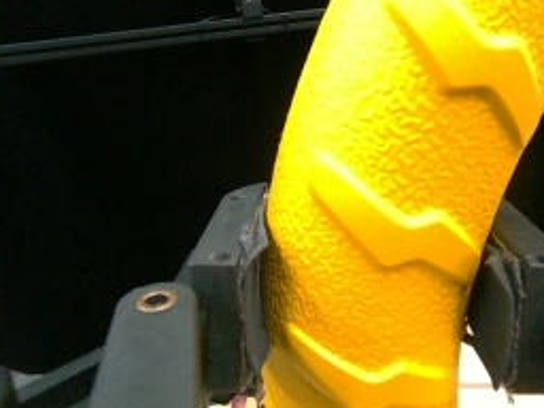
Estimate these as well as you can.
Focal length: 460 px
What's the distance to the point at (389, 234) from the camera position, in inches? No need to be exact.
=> approximately 3 inches
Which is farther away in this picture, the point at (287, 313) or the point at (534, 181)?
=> the point at (534, 181)
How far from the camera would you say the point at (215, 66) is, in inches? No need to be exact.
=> approximately 41 inches
